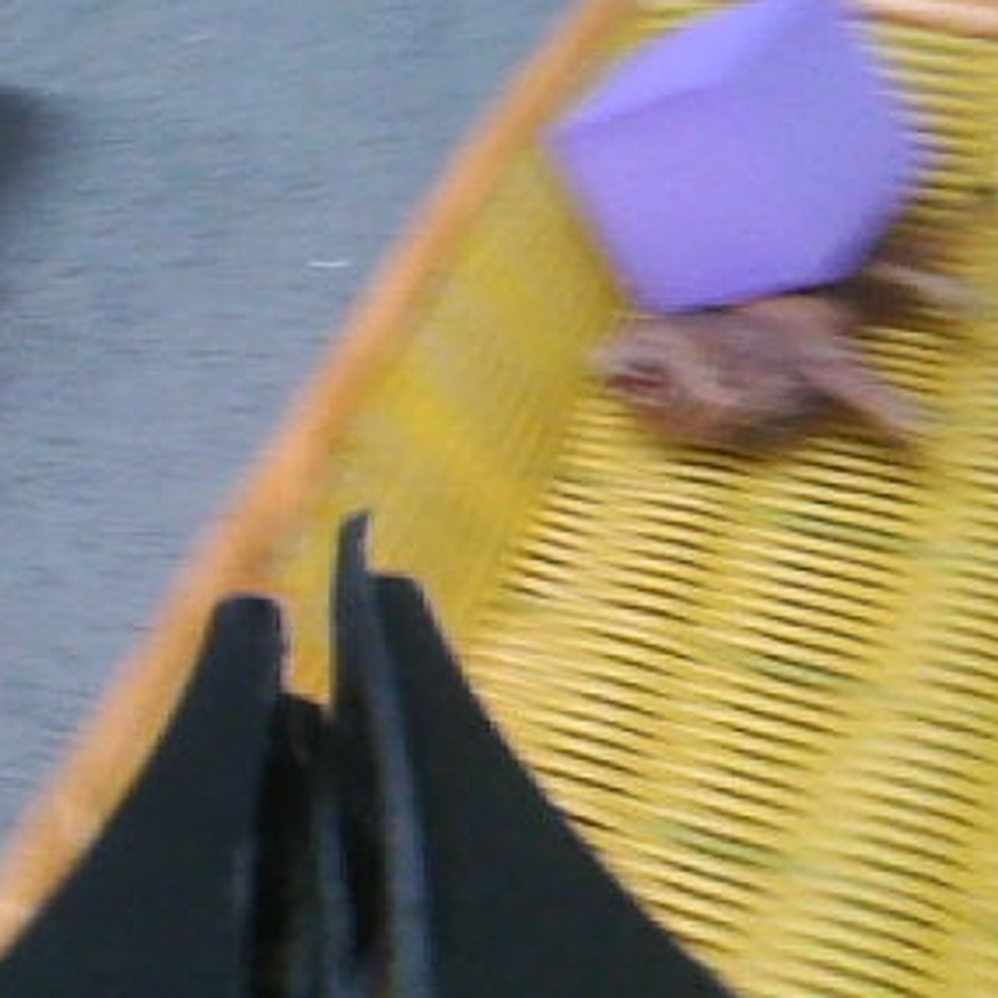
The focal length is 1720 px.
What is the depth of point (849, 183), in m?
0.44
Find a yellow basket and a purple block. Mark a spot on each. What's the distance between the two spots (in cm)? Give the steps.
Yellow basket: at (887, 712), depth ≈ 38.7 cm
Purple block: at (740, 166), depth ≈ 43.1 cm
Offset in the image plane ≈ 12.6 cm
Depth offset = 43.1 − 38.7 = 4.4 cm
Straight-line distance = √(offset in the image plane² + depth offset²) = √(12.6² + 4.4²) = 13.3 cm
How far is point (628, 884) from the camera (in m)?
0.36
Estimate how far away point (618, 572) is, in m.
0.42
